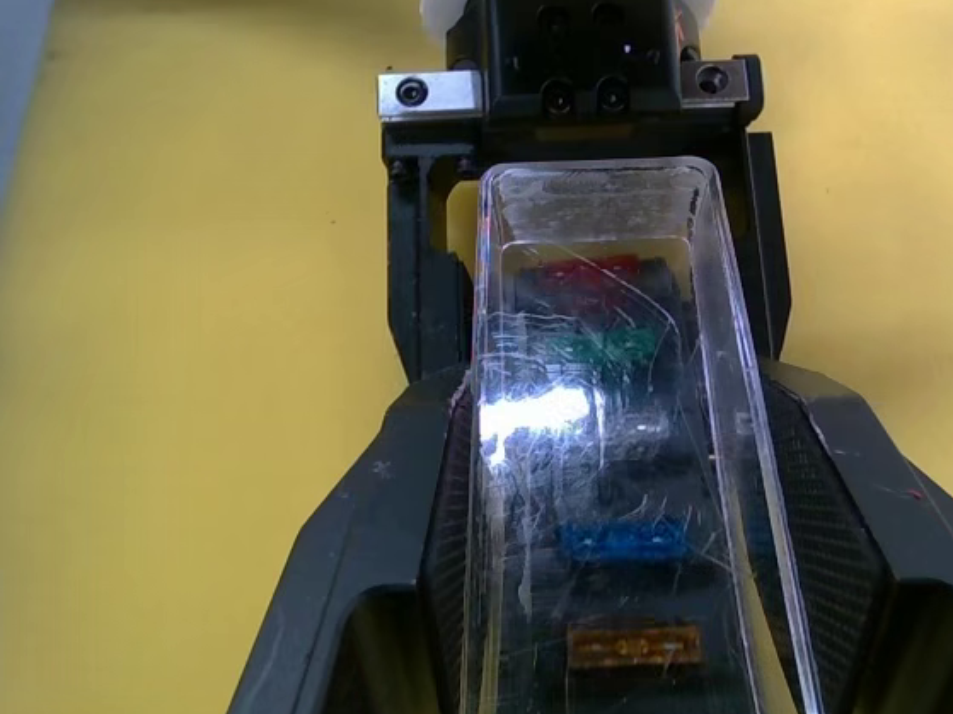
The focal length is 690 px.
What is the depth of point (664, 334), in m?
0.101
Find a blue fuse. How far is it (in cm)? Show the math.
Pixel: (657, 541)
Edges: (560, 540), (686, 540)
Size in the image = 686 − 560 = 126 px
Physical size ≈ 1.6 cm
Distance from the camera = focal length × physical size ÷ size in the image = 690 × 1.6 ÷ 126 = 8.8 cm
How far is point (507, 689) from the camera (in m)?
0.076
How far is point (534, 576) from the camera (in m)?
0.082
